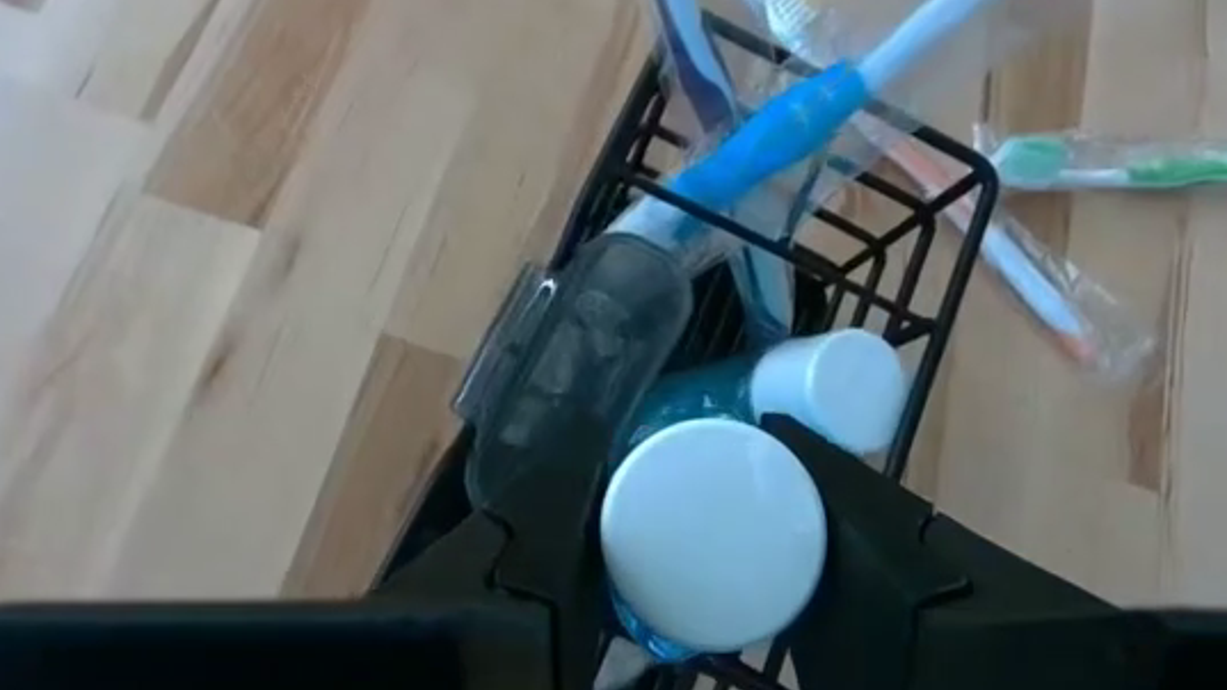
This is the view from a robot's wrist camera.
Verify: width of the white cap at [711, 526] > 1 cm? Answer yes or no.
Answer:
Yes.
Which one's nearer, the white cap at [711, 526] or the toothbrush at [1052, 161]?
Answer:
white cap
